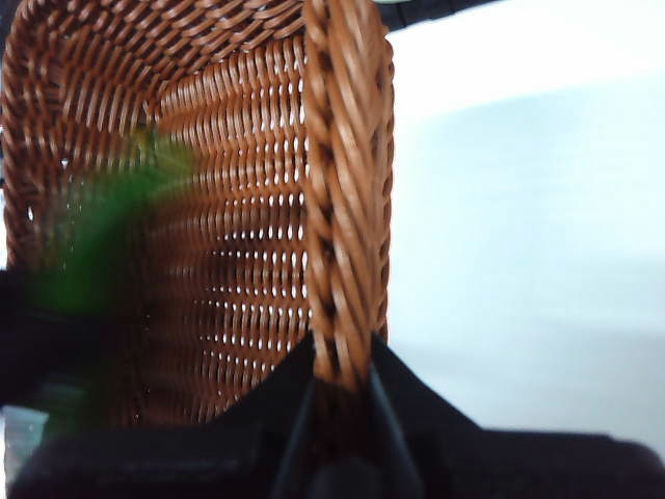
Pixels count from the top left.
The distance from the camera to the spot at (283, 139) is 203 mm.
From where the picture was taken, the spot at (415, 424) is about 80 mm away.
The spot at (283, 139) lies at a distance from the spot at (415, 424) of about 150 mm.
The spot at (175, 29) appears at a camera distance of 219 mm.
